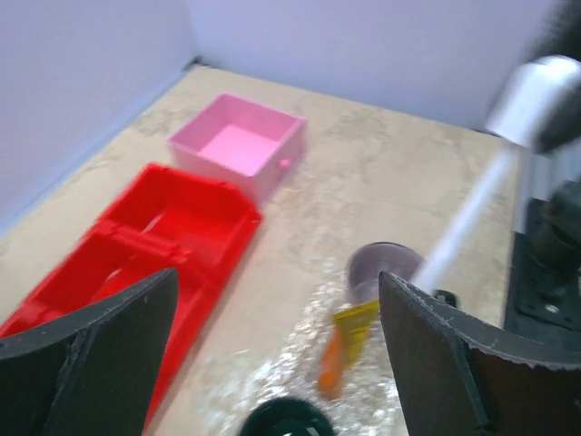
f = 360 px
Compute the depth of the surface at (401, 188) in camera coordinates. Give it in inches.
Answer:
around 22.5 in
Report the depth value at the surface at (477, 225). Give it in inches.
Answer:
around 20.5 in
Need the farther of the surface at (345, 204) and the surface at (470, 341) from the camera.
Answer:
the surface at (345, 204)
